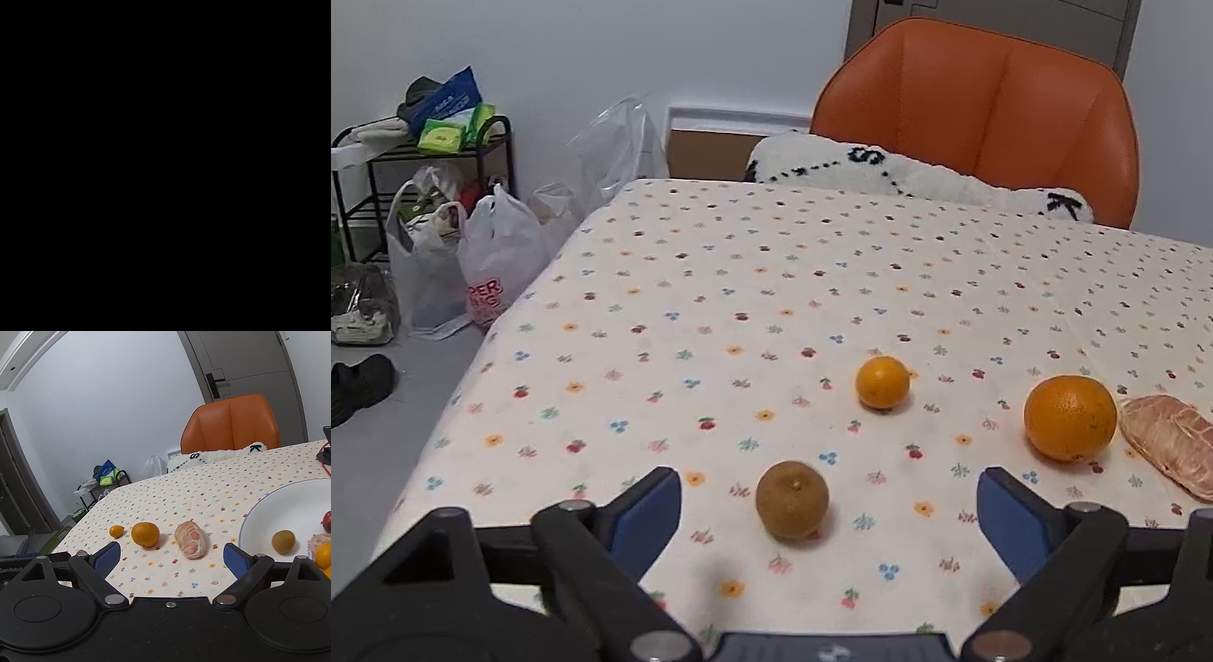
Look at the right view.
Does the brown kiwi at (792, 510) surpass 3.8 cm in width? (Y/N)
N
